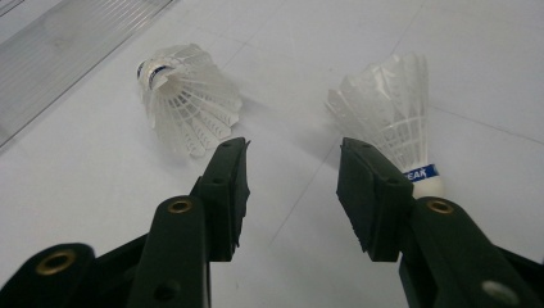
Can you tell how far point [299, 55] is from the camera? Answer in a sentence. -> Point [299, 55] has a depth from the camera of 23.6 centimeters.
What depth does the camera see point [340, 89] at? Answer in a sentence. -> The distance from the camera to point [340, 89] comes out to 15.2 centimeters.
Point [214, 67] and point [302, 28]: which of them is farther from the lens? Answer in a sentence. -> Of the two, point [214, 67] and point [302, 28], the farther is point [302, 28].
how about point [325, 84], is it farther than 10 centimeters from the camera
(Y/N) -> Y.
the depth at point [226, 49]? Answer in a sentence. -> From the lens, point [226, 49] is about 25.7 centimeters away.
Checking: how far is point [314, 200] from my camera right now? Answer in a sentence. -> The distance from the camera to point [314, 200] comes out to 17.1 centimeters.
